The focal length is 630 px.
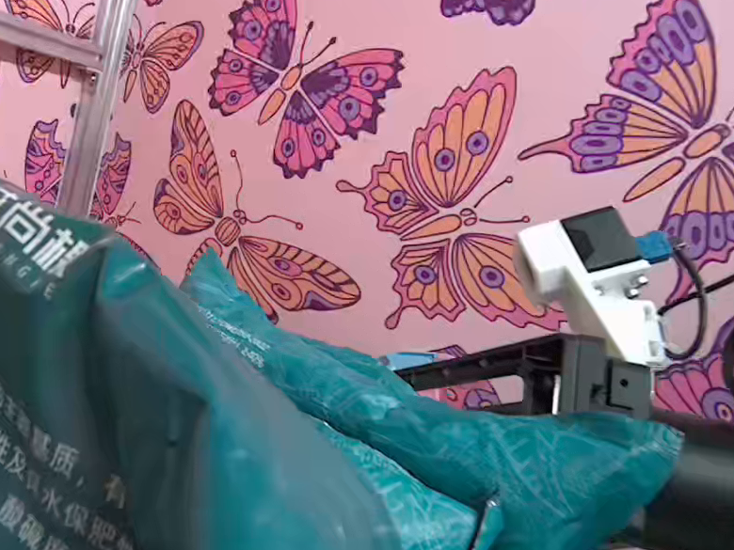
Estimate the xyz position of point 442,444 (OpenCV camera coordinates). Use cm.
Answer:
(2.1, 5.3, 23.5)

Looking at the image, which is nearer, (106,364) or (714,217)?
(106,364)

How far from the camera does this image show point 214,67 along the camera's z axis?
2.507 feet

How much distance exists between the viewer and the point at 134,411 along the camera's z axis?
0.09 meters

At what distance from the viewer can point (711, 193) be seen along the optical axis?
62.4 centimetres

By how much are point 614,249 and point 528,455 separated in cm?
13.6

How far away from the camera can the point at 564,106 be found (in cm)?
65.3

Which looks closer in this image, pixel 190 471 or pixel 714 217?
pixel 190 471

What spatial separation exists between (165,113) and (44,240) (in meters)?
0.74

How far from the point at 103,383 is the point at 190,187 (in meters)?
0.72

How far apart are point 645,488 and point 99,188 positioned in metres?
0.77

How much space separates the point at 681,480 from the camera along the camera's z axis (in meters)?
0.28

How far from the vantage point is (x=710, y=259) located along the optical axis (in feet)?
2.06

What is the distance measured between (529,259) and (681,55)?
360 mm

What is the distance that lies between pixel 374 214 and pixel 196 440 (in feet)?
2.09

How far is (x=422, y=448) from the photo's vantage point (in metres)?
0.23

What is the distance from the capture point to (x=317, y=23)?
71.9cm

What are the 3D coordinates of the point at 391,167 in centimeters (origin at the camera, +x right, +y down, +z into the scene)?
(1.7, -10.6, 70.3)

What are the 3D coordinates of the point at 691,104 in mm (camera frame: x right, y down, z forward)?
(248, -133, 626)

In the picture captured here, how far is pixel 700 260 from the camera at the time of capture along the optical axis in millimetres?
629
